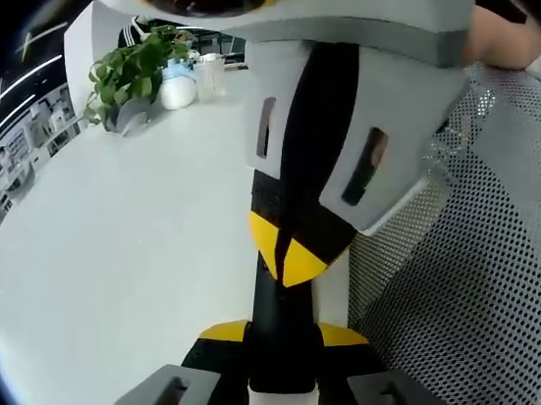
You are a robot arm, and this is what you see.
> How far off is the white desk seen at column 108, row 263 from whoever took this picture? No need to be exact.
Approx. 16 centimeters
> How far off is the slim black remote control seen at column 281, row 359 from whoever took this picture? No need to be exact.
Approx. 9 centimeters
> How far off is the surface at column 232, row 293 from whoever took this picture? No need to be exact.
Approx. 14 centimeters
> How far off is the surface at column 203, row 266 from whoever took this picture? No need to be exact.
Approx. 16 centimeters
> How far off is the surface at column 176, row 296 from whoever took this picture? No need to be exact.
Approx. 14 centimeters
> How far off is the surface at column 383, row 165 from whoever took this picture? No need to be exact.
Approx. 5 centimeters
> Next: the surface at column 163, row 112 or the surface at column 357, row 339, which is closer to the camera?
The surface at column 357, row 339
> Any idea how far the surface at column 203, row 266 is from the white desk seen at column 108, row 263? No need to be exact.
Approx. 12 centimeters
